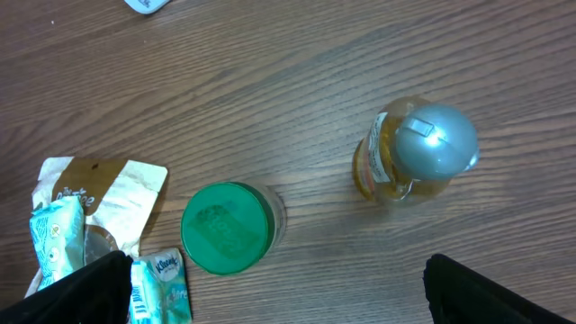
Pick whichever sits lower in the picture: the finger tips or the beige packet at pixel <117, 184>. The finger tips.
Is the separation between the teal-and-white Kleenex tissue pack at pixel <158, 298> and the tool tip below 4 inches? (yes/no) No.
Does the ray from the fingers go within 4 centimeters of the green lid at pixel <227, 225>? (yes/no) No.
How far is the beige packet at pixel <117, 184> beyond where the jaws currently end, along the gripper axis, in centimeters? About 17.4 centimeters.
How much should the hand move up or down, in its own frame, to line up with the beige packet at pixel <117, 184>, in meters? 0.067 meters down.
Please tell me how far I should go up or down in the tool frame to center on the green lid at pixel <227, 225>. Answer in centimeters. 5.4 centimeters down.
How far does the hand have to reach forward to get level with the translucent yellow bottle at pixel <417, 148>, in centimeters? About 3.5 centimeters.
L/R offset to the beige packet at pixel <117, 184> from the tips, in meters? 0.165 meters to the left.
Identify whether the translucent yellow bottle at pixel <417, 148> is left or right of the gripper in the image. Right.
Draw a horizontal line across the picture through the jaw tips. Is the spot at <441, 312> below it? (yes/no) Yes.
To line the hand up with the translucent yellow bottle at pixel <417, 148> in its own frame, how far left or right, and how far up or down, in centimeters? 5.2 centimeters to the right and 2.8 centimeters up.
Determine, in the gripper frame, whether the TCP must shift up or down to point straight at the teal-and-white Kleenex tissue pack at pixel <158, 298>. Down.
